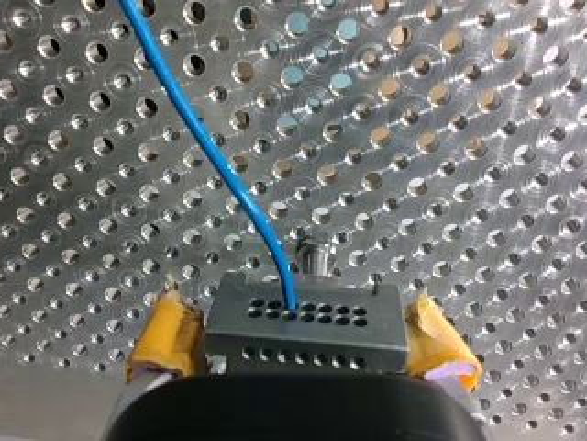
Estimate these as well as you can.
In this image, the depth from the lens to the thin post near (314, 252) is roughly 26 cm.
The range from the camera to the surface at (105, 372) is 31 cm.
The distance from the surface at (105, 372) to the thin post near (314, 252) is 15 cm.
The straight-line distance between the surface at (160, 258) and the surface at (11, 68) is 10 cm.
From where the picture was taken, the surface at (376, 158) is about 24 cm away.
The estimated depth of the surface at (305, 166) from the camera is 24 cm.
